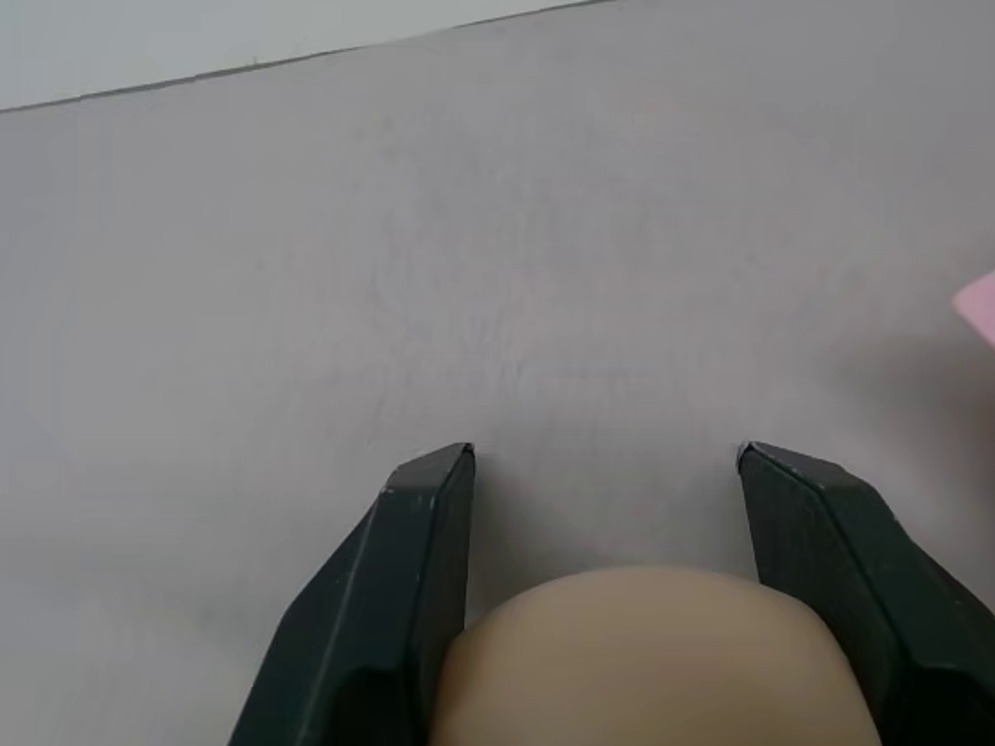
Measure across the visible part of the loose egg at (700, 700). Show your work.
Physical size ≈ 3.9 cm
Endpoints: (438, 704), (863, 698)
Apparent size = √((863 − 438)² + (704 − 698)²) = 425 px
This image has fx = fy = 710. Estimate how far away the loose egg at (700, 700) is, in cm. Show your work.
Depth = focal length × physical size / apparent size = 710 × 3.9 / 425 = 6.5 cm
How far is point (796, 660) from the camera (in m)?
0.065
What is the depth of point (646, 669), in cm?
6.4
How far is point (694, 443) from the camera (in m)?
0.108
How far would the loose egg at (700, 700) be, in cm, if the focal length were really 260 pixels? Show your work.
Depth = focal length × physical size / apparent size = 260 × 3.9 / 425 = 2.4 cm
